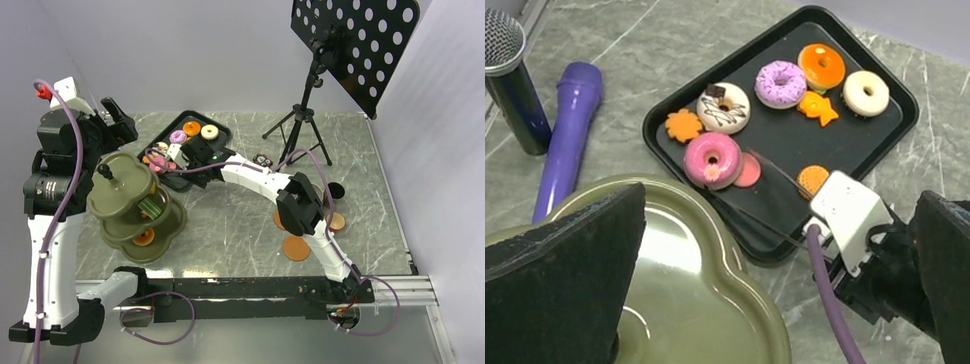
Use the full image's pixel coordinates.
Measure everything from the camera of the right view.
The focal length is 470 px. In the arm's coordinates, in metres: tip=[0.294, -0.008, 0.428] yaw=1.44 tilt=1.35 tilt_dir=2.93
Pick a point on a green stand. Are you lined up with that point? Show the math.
Green stand: at (698, 355)
Going straight down, the gripper lands at: (707, 277)
Error right in the picture: about 0.000 m
Error up in the picture: about -0.043 m
Picture right, in the arm's axes = (cos(yaw), sin(yaw)) = (cos(1.44), sin(1.44)) = (0.130, 0.991)
Picture up, in the arm's axes = (-sin(yaw), cos(yaw)) = (-0.991, 0.130)
Move = error right * picture right + error up * picture up = 0.000 * (0.130, 0.991) + (-0.043) * (-0.991, 0.130) = (0.043, -0.006) m
New position = tip + move = (0.294, -0.008) + (0.043, -0.006) = (0.337, -0.014) m
Length of the move = sqrt(0.043^2 + (-0.006)^2) = 0.043 m
Lined up (within 0.02 m)? 0.043 >= 0.02, so no
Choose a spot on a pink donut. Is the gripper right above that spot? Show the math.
Pink donut: at (712, 158)
Going straight down, the gripper lands at: (707, 277)
Error right in the picture: about 0.021 m
Error up in the picture: about 0.175 m
Picture right, in the arm's axes = (cos(yaw), sin(yaw)) = (cos(1.44), sin(1.44)) = (0.130, 0.991)
Picture up, in the arm's axes = (-sin(yaw), cos(yaw)) = (-0.991, 0.130)
Move = error right * picture right + error up * picture up = 0.021 * (0.130, 0.991) + 0.175 * (-0.991, 0.130) = (-0.171, 0.044) m
New position = tip + move = (0.294, -0.008) + (-0.171, 0.044) = (0.123, 0.036) m
Length of the move = sqrt((-0.171)^2 + 0.044^2) = 0.177 m
Lined up (within 0.02 m)? 0.177 >= 0.02, so no
